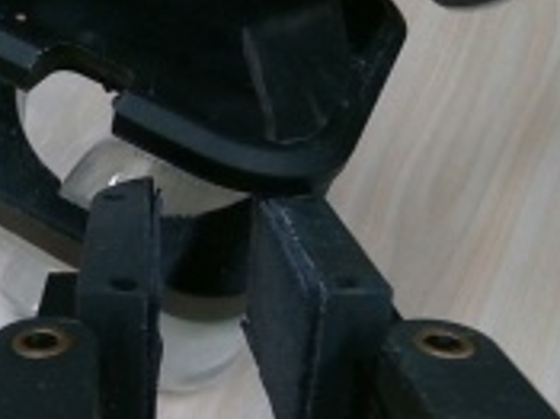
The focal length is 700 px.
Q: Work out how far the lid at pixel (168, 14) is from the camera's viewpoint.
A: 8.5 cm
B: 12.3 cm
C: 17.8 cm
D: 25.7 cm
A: B: 12.3 cm
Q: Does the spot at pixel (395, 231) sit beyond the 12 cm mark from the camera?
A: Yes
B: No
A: A: Yes
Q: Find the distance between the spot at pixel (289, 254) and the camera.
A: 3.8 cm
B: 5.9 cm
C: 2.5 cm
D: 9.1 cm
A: D: 9.1 cm
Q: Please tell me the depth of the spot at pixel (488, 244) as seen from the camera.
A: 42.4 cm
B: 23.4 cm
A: B: 23.4 cm
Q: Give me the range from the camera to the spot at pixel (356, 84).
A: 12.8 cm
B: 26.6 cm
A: A: 12.8 cm
